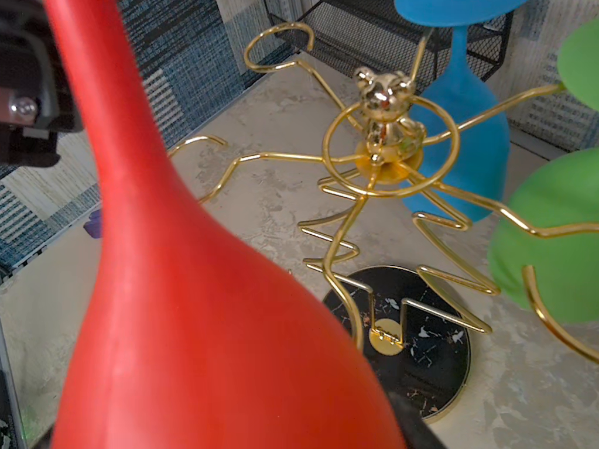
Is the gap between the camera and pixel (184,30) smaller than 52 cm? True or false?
false
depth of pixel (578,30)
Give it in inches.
About 8.2 in from the camera.
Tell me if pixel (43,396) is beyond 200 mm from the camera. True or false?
true
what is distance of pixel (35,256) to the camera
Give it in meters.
It's roughly 0.635 m from the lens.
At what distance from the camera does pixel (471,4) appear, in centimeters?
Maybe 23.3 cm.
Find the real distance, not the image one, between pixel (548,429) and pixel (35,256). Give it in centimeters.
It's about 72.7 cm.
